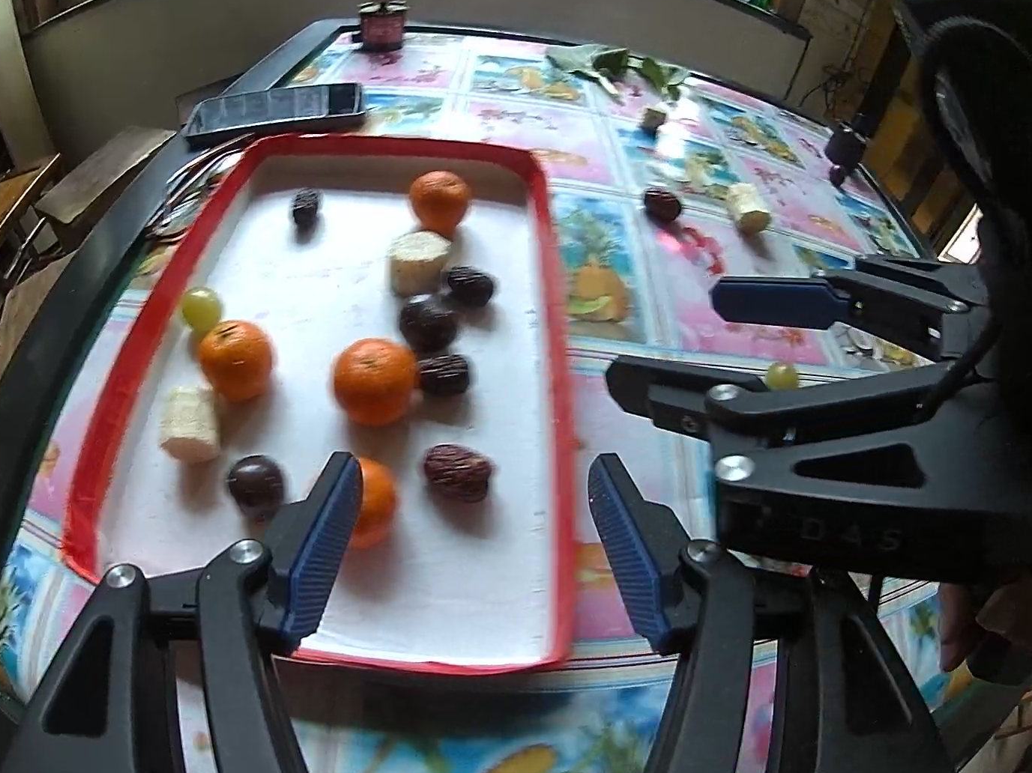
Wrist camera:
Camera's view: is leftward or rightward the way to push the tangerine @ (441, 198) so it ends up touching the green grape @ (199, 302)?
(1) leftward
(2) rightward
1
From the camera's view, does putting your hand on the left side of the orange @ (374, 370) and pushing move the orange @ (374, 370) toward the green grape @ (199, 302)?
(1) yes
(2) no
2
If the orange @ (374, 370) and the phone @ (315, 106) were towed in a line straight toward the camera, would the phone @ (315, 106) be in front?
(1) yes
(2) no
2
